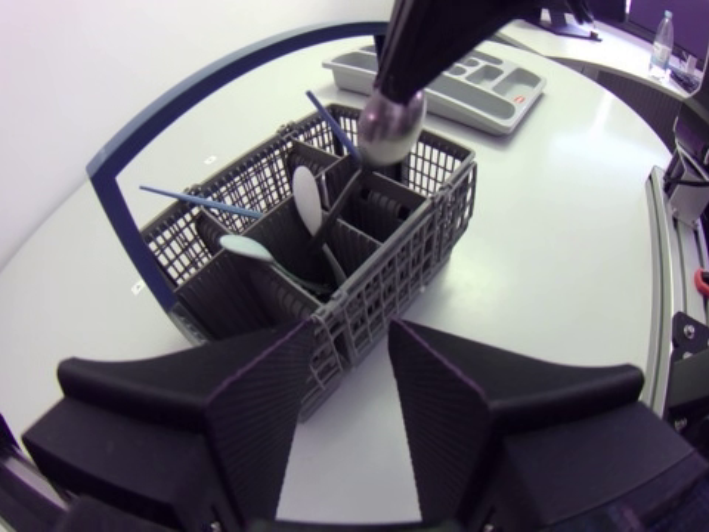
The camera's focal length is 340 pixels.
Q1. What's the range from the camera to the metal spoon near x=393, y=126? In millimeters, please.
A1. 110 mm

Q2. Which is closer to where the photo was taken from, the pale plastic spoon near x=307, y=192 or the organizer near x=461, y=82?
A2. the pale plastic spoon

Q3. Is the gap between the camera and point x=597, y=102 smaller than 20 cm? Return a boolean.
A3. false

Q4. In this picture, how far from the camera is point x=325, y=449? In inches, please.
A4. 8.7 in

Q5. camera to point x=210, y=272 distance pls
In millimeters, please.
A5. 183 mm

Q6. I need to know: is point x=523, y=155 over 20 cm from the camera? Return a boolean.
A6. true

